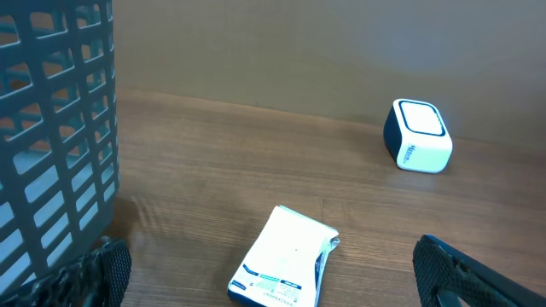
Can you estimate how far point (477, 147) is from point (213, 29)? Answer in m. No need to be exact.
approximately 0.61 m
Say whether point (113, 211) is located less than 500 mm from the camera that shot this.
yes
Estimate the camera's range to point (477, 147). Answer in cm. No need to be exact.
approximately 60 cm
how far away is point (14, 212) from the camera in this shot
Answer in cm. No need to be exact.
approximately 16 cm
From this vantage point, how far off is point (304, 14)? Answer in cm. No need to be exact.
approximately 52 cm
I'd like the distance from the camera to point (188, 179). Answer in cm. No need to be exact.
approximately 39 cm
